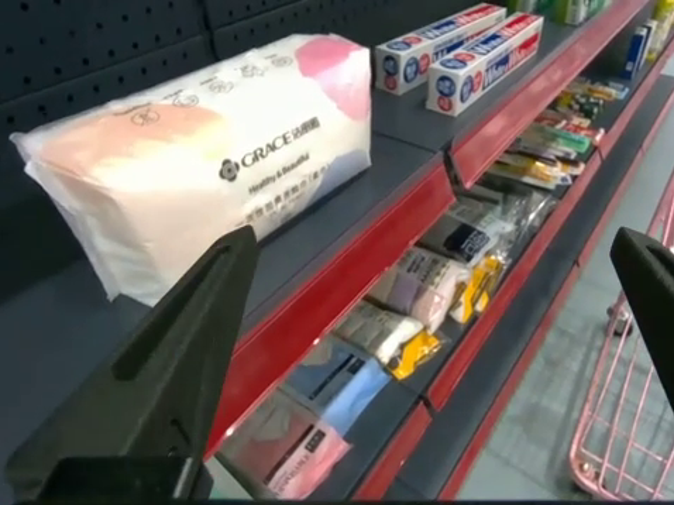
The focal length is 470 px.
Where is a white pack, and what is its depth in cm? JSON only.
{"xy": [207, 155], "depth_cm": 25.2}
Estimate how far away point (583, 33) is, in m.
0.652
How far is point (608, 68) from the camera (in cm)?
150.5
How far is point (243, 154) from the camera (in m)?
0.266
